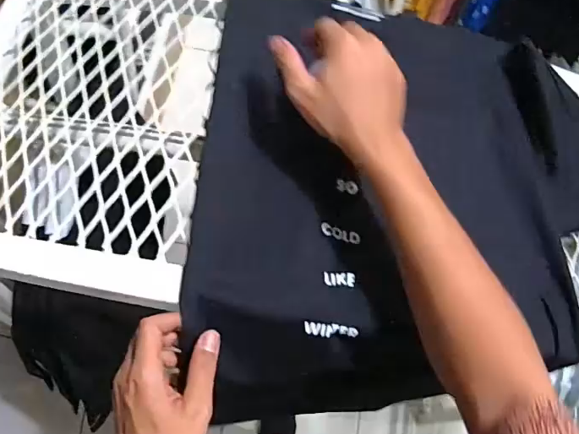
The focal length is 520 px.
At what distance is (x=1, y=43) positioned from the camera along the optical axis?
0.51 m

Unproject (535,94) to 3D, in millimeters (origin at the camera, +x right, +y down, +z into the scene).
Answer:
(289, -143, 549)

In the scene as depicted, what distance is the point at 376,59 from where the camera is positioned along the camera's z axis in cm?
41.9

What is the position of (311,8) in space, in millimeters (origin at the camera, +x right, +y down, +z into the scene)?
(29, -241, 567)

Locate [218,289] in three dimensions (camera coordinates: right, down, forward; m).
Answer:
(-0.058, 0.059, 0.425)

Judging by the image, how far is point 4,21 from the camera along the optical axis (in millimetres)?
522

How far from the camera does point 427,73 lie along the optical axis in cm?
58.5

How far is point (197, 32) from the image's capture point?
55.6 centimetres

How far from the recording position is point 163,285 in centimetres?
43.6

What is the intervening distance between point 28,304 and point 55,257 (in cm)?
25.1

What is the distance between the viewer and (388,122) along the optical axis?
407mm

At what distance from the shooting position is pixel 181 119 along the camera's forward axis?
50.9 centimetres

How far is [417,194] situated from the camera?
0.39 meters
